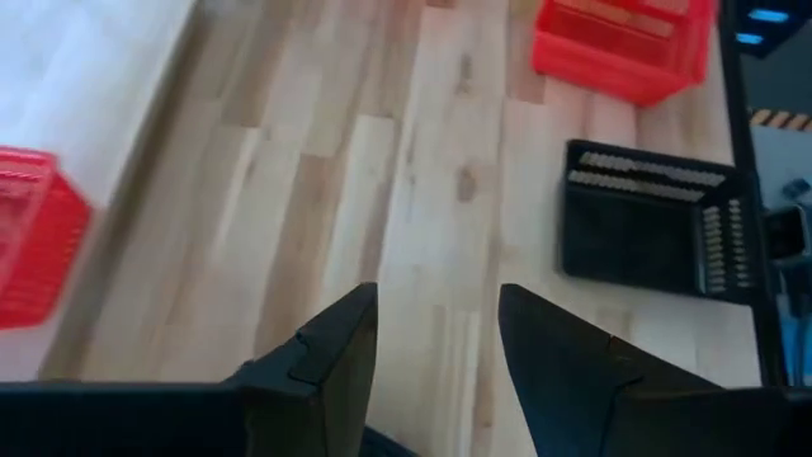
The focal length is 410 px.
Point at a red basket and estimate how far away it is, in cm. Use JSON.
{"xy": [596, 32], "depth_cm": 43.2}
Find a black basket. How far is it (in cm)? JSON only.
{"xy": [661, 232], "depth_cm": 36.6}
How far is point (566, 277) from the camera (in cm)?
34.9
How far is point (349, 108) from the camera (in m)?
0.393
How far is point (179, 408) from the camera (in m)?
0.034
